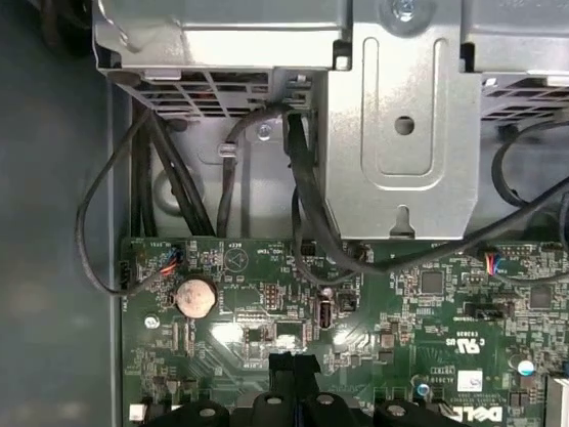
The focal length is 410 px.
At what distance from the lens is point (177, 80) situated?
14.4cm

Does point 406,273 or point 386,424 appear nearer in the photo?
point 386,424

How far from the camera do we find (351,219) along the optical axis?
130 mm

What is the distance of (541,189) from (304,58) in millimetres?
177

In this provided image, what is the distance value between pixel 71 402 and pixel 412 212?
0.156 metres

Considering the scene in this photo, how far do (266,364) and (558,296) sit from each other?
0.161m

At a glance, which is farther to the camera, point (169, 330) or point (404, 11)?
point (169, 330)

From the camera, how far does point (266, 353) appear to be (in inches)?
8.50

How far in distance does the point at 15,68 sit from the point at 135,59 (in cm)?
3.7

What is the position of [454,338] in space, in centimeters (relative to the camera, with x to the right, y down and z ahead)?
(9.2, 6.7, 22.0)

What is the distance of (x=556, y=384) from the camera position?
0.711ft

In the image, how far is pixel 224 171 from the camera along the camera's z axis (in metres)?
0.226

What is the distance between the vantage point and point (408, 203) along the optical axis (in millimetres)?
130

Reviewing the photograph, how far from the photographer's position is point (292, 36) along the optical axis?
12.7cm

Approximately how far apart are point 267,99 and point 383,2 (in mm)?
61

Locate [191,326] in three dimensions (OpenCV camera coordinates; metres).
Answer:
(-0.050, 0.060, 0.214)

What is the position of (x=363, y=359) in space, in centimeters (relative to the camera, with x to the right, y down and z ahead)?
(4.3, 7.9, 21.9)

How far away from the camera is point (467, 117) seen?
0.426 ft

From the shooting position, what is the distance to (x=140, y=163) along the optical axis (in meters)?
0.223

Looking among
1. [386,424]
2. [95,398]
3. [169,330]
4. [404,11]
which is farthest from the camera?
[169,330]

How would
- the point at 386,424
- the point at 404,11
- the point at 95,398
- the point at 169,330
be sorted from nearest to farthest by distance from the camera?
1. the point at 386,424
2. the point at 404,11
3. the point at 95,398
4. the point at 169,330

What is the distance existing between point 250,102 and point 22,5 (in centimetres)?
8.9
